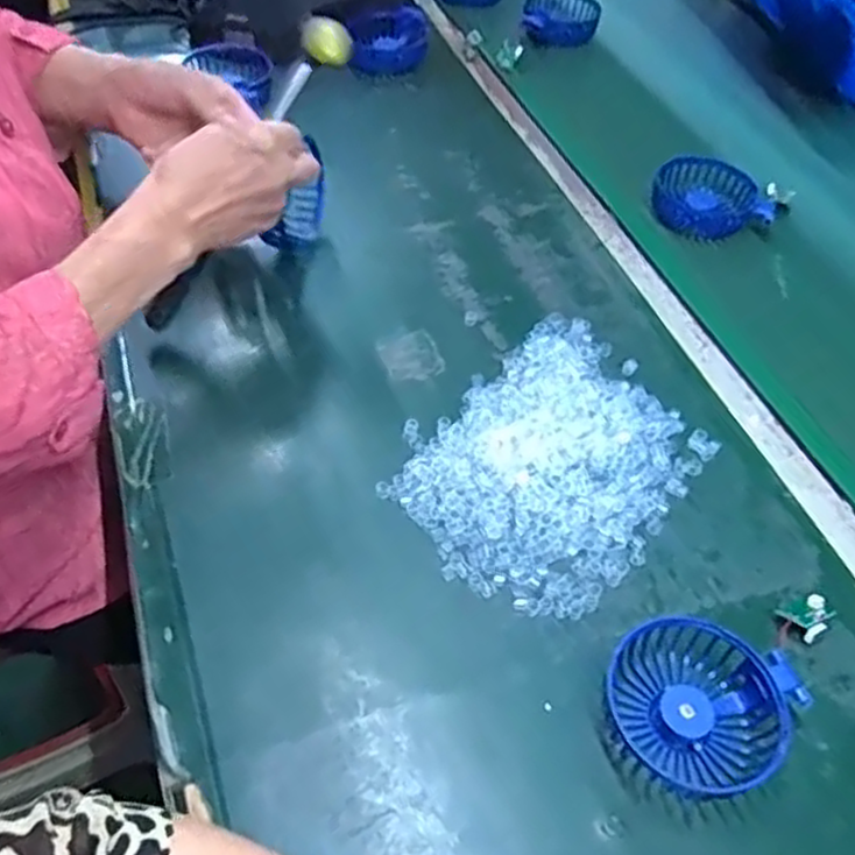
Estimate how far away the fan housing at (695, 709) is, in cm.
44.5
